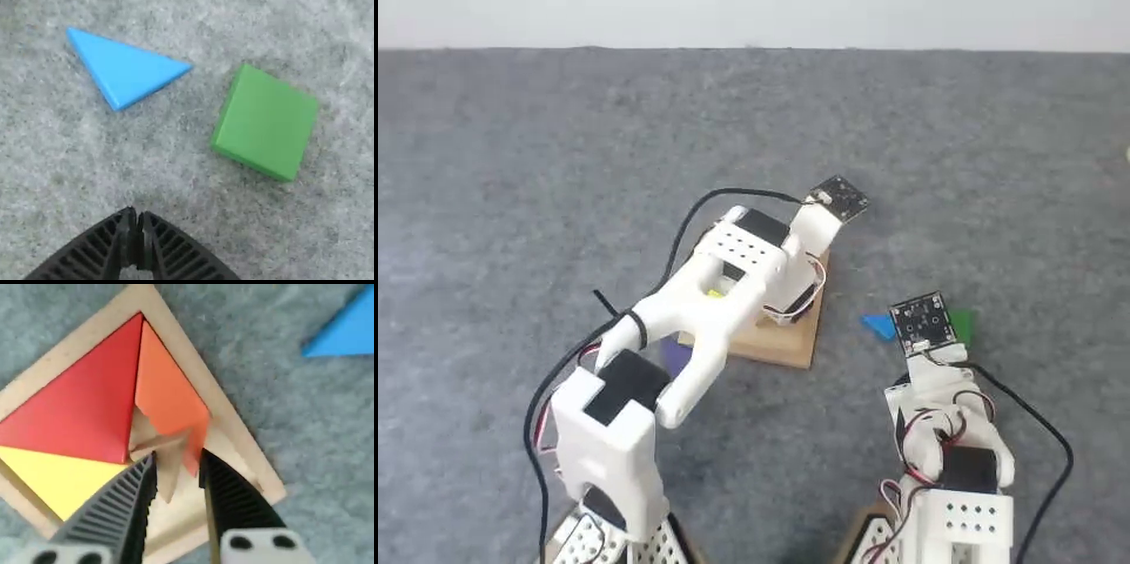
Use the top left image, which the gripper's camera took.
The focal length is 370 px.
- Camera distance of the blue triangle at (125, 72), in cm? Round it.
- approximately 14 cm
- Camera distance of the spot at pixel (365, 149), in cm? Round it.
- approximately 17 cm
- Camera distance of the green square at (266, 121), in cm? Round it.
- approximately 15 cm
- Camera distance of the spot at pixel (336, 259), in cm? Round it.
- approximately 15 cm
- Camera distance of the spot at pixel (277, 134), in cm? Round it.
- approximately 15 cm
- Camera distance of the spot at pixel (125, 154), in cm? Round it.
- approximately 14 cm
